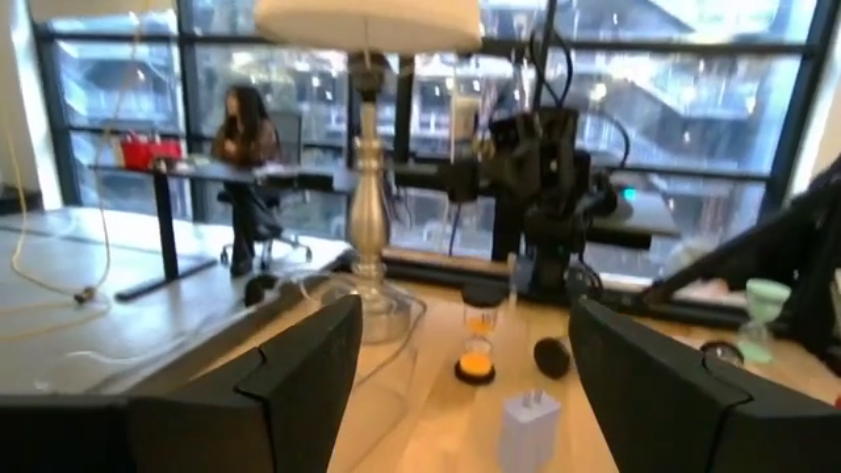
Looking down the gripper's axis, how far ahead of the tips is the black round cap at pixel <482, 296>? Round it. Reply in plain English.
Close to 30 centimetres.
Determine if the black round cap at pixel <482, 296> is positioned left of the end effector. Reply YES or NO.
NO
